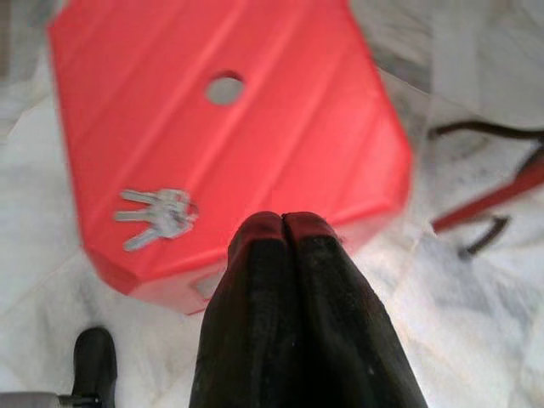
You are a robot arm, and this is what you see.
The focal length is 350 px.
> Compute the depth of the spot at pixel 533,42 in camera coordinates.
856 millimeters
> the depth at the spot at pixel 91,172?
262 millimeters
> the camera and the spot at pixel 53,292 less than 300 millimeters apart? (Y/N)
N
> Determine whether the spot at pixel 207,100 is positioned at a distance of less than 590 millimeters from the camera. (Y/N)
Y
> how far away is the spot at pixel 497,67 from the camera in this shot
837 millimeters
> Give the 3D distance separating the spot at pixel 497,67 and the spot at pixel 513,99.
90 millimeters
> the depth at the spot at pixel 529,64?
844 millimeters
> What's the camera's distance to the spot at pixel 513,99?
821 millimeters
